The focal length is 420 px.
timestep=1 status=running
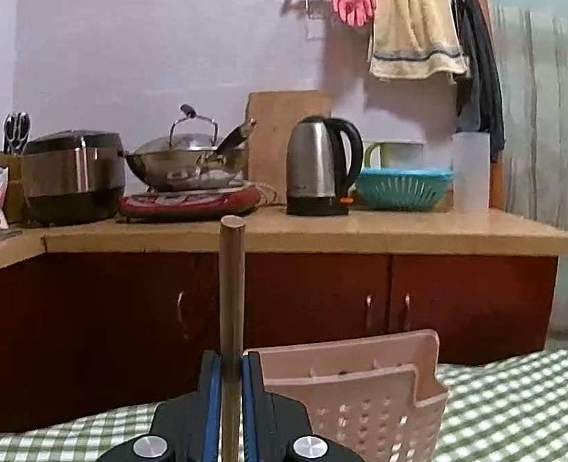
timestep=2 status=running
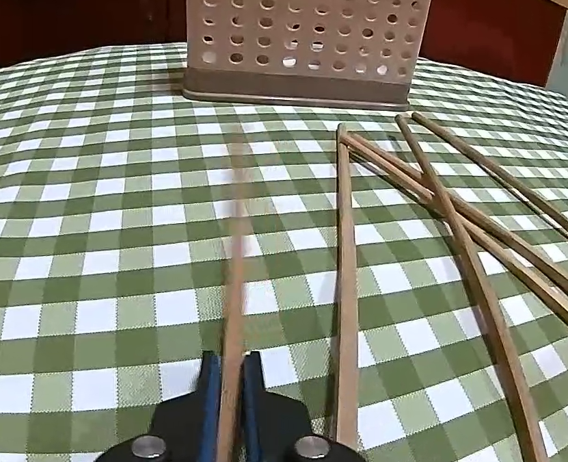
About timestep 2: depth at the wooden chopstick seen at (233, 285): 15.6 centimeters
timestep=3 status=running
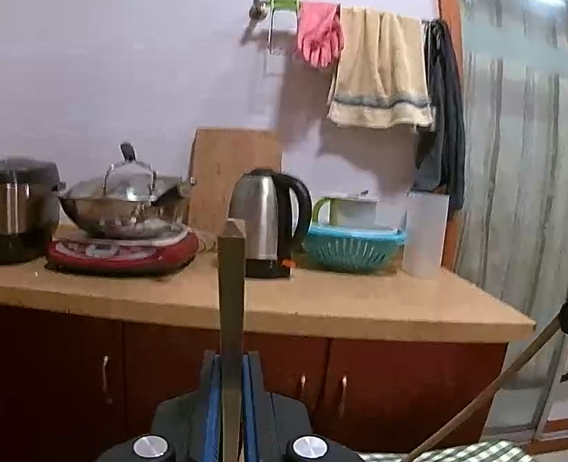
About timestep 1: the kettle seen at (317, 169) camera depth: 96.1 centimeters
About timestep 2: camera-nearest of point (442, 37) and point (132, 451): point (132, 451)
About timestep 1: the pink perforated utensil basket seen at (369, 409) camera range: 31.8 centimeters
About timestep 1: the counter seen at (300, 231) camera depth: 77.7 centimeters
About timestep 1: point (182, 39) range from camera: 128.8 centimeters
